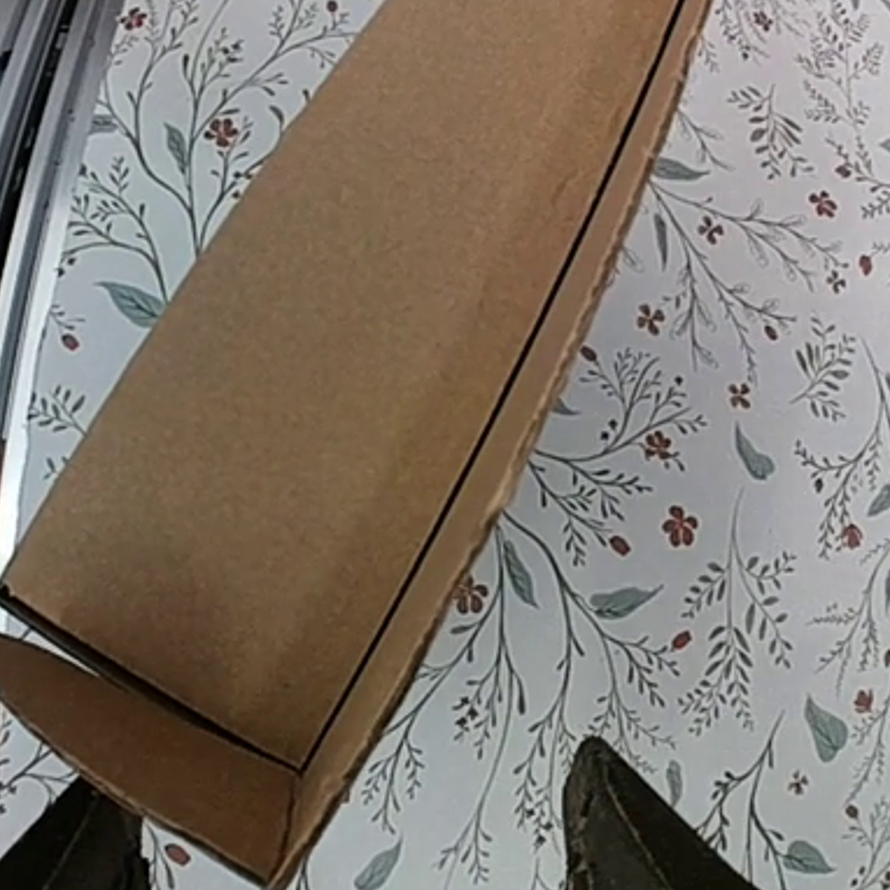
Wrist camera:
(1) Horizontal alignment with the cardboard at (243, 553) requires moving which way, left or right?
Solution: Confirmed: left.
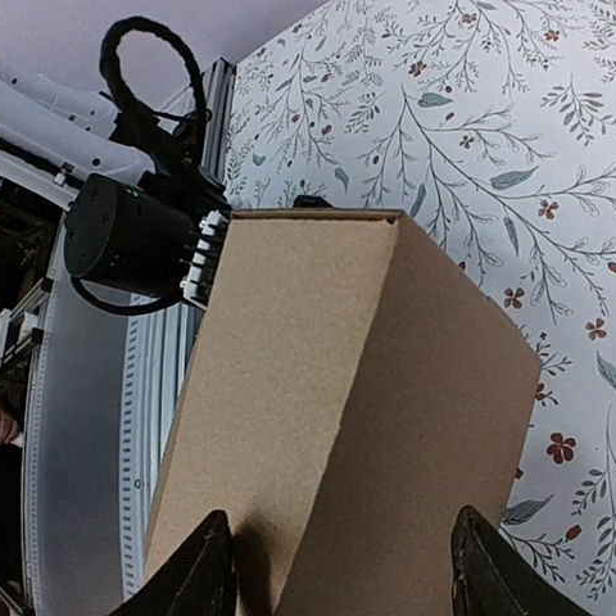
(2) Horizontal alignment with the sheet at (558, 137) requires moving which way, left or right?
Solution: Confirmed: right.
